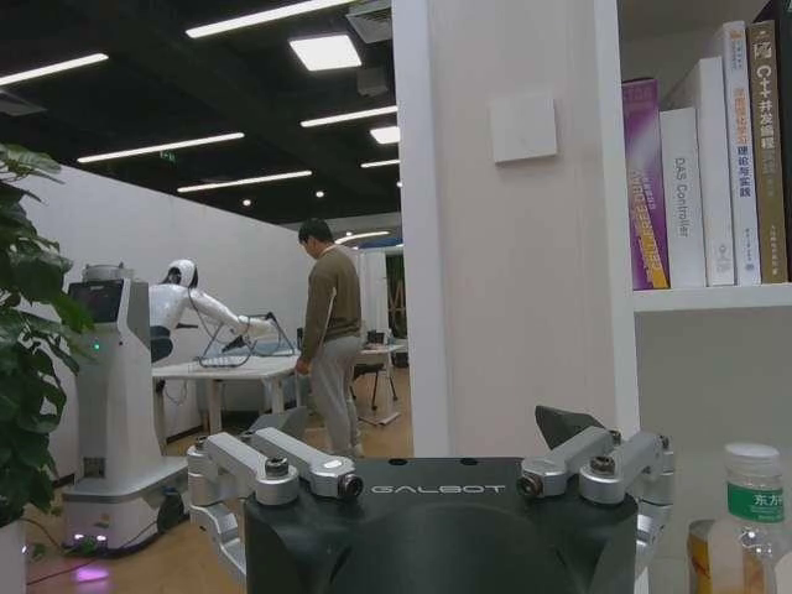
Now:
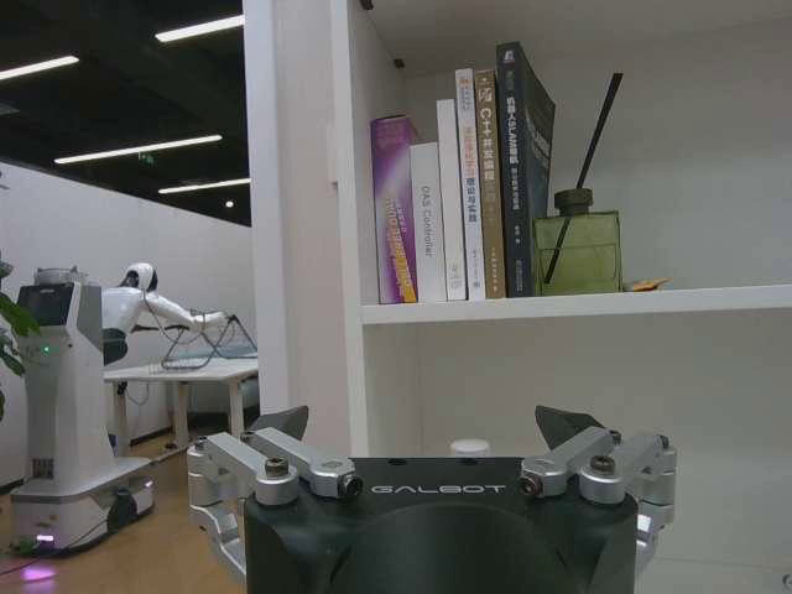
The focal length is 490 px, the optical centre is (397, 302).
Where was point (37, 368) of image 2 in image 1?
[89, 365]
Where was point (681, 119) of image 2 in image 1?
out of view
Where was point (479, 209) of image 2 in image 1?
[754, 182]
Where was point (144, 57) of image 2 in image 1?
[173, 54]
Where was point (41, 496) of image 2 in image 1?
[93, 496]
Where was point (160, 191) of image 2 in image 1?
[179, 189]
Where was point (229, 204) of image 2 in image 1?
[247, 203]
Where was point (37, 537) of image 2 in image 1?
[93, 537]
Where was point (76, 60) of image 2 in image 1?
[105, 57]
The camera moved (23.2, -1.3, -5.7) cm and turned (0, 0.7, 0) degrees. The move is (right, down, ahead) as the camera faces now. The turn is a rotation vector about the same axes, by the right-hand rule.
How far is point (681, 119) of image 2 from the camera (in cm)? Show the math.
In image 1: out of view, so can't triangulate
Estimated depth ≈ 62.0 cm
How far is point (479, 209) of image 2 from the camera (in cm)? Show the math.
In image 1: (754, 182)
Lens distortion: small
With the camera's turn undone = (754, 182) rotated by (0, -0.7, 0) degrees = (745, 183)
Shift in x = 745 − 479 = 266 px
Pixels from centre = 745 − 397 = 348 px
Depth = (focal length × move right − pixels from centre × move ahead) / shift = (490 × 23.2 − 348 × (-5.7)) / 266 = (11368 − (-1983.6)) / 266 = 13351.6 / 266 = 50.2 cm
